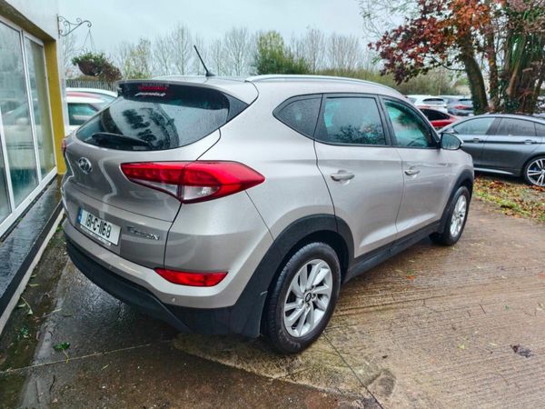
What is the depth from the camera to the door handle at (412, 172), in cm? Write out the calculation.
Edge pixels: (405, 174), (418, 169)
True span parallel to the image plane ≈ 11.0 cm
Span in the image = √((418 − 405)² + (174 − 169)²) = 14 px
Focal length ≈ 360 px
Depth = focal length × true span ÷ span in the image = 360 × 11.0 ÷ 14 = 282.9 cm
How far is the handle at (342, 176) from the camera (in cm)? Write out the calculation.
Edge pixels: (330, 176), (354, 176)
True span parallel to the image plane ≈ 13.7 cm
Span in the image = 354 − 330 = 24 px
Depth = focal length × true span ÷ span in the image = 360 × 13.7 ÷ 24 = 205.5 cm
